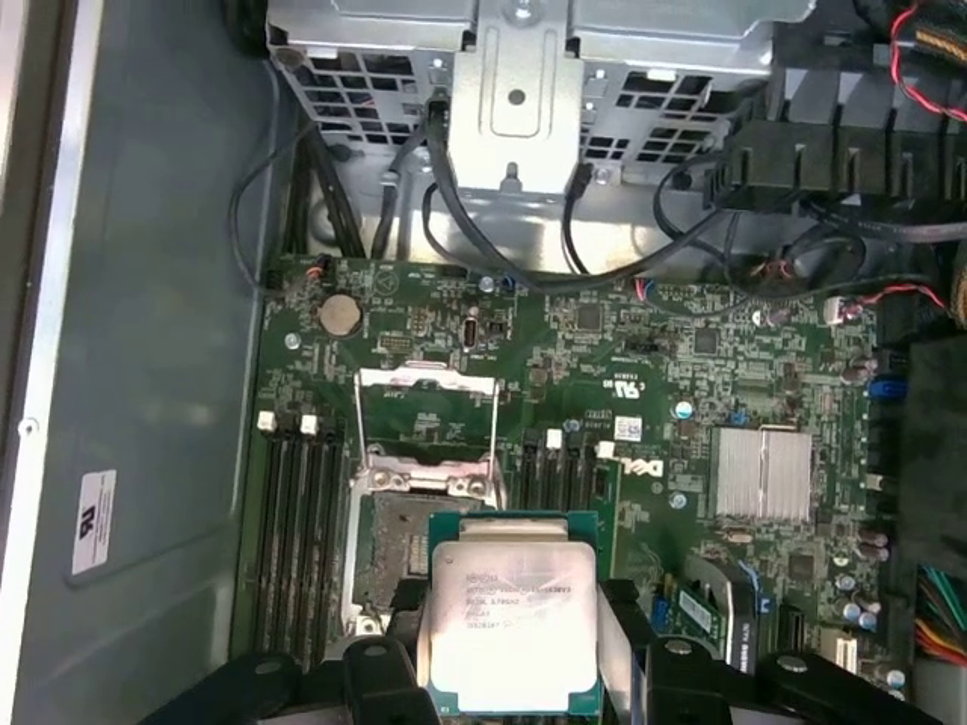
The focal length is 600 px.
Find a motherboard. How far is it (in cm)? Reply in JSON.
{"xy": [710, 434], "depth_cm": 29.2}
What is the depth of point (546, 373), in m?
0.29
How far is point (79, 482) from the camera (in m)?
0.18
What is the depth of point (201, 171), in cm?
23.1
